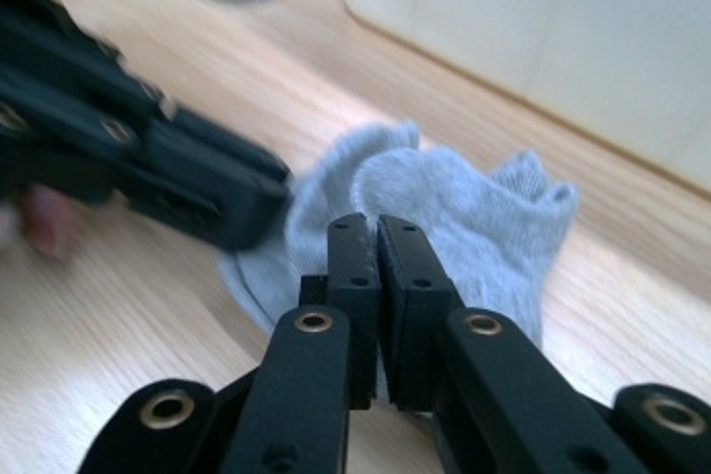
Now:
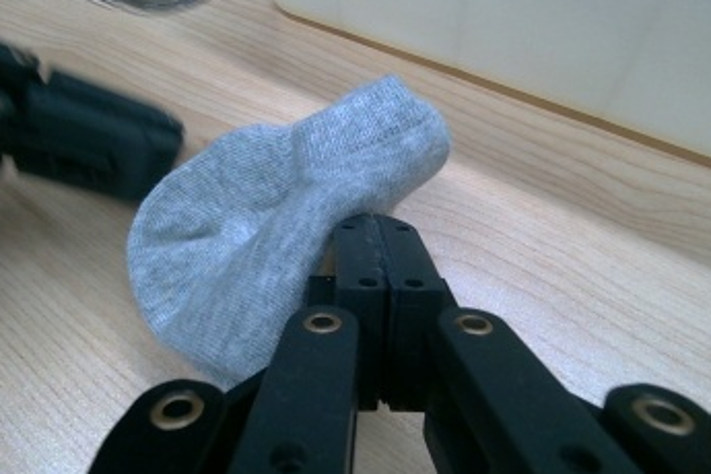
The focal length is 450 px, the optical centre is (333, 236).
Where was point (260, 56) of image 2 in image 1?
[330, 61]
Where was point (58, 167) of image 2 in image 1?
moved
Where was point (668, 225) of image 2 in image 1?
out of view
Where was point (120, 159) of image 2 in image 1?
moved
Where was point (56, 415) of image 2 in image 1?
[125, 390]
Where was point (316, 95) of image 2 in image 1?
[381, 109]
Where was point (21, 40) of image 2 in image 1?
[99, 16]
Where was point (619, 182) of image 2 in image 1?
[673, 234]
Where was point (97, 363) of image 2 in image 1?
[164, 347]
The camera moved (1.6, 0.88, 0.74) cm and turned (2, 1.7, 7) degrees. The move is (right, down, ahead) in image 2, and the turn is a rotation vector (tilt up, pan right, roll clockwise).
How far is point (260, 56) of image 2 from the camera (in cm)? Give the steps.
In image 1: (330, 61)
Lens distortion: small
Corrected for the turn = (330, 61) rotated by (-2, -1.7, -7) degrees = (297, 81)
Parallax in x = 297 - 260 = 37 px
Pixels from centre = 297 - 333 = -36 px
Depth = (focal length * move right - pixels from centre * move ahead) / parallax = (450 * 1.6 - (-36) * 0.74) / 37 = (720 - (-26.64)) / 37 = 746.64 / 37 = 20.2 cm
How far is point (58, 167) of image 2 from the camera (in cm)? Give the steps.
In image 1: it moved, so can't triangulate
Depth by eye ~ 12.7 cm
